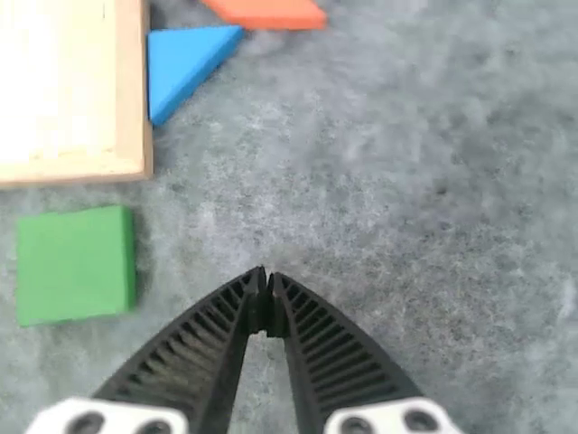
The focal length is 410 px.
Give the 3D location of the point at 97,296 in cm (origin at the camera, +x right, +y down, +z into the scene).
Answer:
(-6.3, 2.5, 12.9)

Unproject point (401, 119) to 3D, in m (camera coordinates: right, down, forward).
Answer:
(0.038, -0.036, 0.150)

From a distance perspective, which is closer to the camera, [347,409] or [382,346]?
[347,409]

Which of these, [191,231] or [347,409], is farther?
[191,231]

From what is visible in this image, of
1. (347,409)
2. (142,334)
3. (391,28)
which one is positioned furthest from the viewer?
(391,28)

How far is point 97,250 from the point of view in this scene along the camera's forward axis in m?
0.13

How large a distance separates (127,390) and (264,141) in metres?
0.09

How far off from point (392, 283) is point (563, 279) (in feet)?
0.20

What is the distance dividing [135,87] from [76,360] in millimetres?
94

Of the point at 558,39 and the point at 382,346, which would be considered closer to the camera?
the point at 382,346

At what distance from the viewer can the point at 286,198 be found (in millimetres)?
145

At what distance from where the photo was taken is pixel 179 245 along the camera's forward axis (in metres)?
0.14

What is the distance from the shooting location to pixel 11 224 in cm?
14.1

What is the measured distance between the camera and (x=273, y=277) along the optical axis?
0.410ft

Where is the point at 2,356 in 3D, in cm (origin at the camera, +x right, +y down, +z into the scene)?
(-9.8, 4.6, 13.3)

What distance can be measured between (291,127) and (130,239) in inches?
2.69

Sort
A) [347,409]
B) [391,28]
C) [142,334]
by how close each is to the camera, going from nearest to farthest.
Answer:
[347,409] < [142,334] < [391,28]

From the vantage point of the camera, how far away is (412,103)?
0.15 meters

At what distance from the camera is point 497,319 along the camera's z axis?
0.14 m

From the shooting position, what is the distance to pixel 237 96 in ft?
0.50

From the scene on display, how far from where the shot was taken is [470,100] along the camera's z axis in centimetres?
15.2

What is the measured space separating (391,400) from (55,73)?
15.2 cm

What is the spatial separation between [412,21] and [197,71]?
84mm
